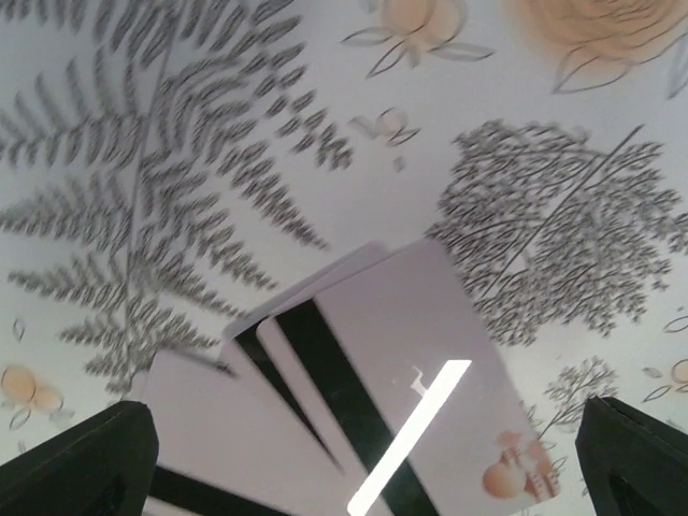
- the pale blossom-print VIP card at (387, 330) L-R distance from jaws: 0.4 centimeters to the right
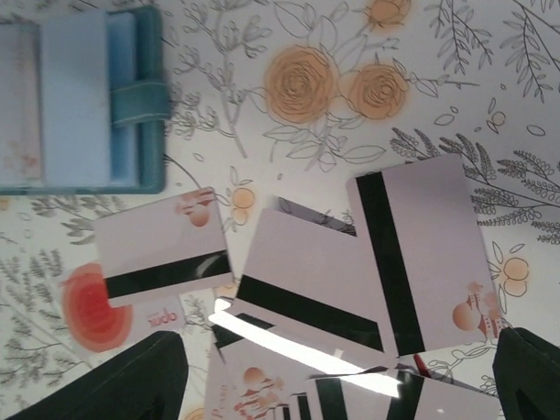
- the small blue folding card holder at (58, 102) L-R distance from jaws: 16.5 centimeters to the left
